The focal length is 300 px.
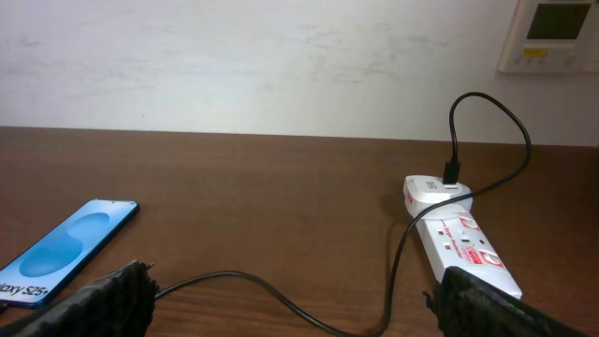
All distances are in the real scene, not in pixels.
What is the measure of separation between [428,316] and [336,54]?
445 millimetres

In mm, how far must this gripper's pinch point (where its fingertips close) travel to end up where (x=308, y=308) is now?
206

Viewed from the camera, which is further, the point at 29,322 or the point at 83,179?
the point at 83,179

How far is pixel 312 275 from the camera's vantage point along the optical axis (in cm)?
31.1

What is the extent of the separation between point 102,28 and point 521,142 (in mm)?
846

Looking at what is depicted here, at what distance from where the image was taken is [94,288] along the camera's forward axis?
2.85 inches

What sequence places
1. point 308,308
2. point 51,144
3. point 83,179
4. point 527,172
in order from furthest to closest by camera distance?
point 51,144 > point 527,172 > point 83,179 > point 308,308

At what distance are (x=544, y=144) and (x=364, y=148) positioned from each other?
1.220 feet

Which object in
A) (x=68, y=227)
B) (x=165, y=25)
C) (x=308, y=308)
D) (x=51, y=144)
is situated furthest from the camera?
(x=51, y=144)

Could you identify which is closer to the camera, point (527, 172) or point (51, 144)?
point (527, 172)

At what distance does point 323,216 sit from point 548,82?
0.507 m

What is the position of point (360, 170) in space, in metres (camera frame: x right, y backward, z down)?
(0.106, -0.504, 0.006)

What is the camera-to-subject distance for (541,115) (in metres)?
0.581

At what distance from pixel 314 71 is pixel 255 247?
36.1cm

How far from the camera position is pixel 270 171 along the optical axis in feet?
1.646

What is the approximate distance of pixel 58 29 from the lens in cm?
56.5

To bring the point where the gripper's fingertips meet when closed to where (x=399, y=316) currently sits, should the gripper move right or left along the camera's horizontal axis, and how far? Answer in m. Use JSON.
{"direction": "right", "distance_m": 0.092}

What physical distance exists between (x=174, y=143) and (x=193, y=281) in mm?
358

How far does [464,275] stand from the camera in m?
0.083

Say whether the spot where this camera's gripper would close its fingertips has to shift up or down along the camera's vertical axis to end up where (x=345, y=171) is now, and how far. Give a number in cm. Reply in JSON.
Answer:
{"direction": "up", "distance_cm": 2.8}

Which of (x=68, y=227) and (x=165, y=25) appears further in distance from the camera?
(x=165, y=25)

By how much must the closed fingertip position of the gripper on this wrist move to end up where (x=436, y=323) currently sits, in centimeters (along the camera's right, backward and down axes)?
(12.4, -17.1, 10.3)

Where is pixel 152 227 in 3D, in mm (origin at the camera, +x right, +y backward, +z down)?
(-179, -375, 75)

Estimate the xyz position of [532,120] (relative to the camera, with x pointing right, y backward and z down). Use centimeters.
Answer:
(46.0, -58.7, -9.2)

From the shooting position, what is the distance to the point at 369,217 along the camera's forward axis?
1.296ft

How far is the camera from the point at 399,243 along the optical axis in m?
0.353

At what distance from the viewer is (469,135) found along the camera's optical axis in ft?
2.010
